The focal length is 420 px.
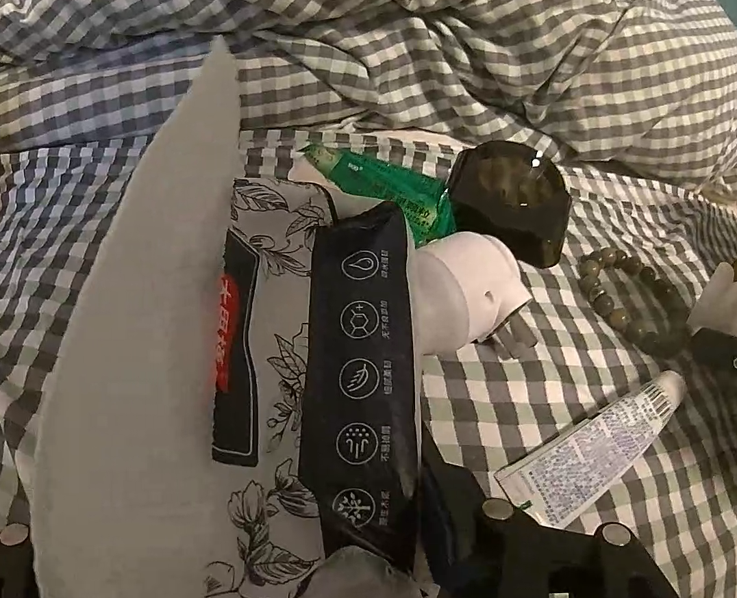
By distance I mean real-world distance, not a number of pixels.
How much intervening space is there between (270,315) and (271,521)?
4.7 cm

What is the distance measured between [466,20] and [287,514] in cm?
33.4

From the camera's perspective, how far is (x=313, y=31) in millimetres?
250

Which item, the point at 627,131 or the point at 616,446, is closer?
the point at 616,446

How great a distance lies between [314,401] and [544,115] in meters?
0.32

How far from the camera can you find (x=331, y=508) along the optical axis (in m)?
0.09

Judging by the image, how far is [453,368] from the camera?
16.7 centimetres

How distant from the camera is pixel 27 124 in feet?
0.67

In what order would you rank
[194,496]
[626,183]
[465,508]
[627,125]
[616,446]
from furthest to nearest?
[626,183] → [627,125] → [616,446] → [465,508] → [194,496]

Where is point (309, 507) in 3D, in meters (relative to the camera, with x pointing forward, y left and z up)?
(0.084, 0.012, -0.046)

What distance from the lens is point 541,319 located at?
0.20 m

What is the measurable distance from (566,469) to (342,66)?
27.3 centimetres

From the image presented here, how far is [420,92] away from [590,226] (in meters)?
0.16

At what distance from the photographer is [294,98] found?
0.27m

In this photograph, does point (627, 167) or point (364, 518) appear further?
point (627, 167)

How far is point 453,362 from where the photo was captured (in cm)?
16.9

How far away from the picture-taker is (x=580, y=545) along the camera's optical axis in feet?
0.23

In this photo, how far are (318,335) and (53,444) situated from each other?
0.222 ft

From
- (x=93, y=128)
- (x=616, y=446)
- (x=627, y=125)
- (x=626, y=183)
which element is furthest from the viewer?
(x=626, y=183)

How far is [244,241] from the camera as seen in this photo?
101mm

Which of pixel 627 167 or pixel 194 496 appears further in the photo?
pixel 627 167

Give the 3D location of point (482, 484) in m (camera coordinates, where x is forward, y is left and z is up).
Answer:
(0.134, -0.041, -0.063)

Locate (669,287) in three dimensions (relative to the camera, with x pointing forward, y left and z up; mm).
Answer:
(233, -205, 11)
